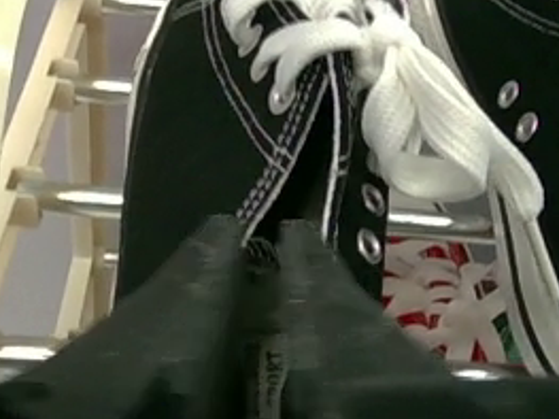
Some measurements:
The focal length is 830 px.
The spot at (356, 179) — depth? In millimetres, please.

Roughly 163 millimetres

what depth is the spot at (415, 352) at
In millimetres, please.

Roughly 88 millimetres

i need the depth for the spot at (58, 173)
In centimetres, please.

Roughly 40.6 centimetres

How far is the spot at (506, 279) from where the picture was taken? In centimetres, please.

Roughly 23.7 centimetres

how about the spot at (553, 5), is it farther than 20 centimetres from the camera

Yes

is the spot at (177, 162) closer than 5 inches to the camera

No

